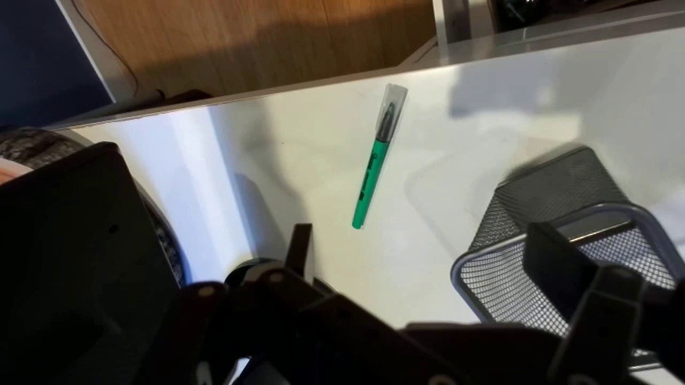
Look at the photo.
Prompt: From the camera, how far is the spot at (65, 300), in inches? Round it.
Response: It's about 9 inches away.

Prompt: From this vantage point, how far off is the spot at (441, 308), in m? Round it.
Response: About 0.38 metres.

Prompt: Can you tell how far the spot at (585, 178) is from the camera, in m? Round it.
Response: I'd estimate 0.25 metres.

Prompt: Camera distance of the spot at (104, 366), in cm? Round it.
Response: About 26 centimetres.

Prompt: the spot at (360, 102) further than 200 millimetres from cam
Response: Yes

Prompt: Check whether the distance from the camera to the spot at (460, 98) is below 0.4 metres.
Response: Yes

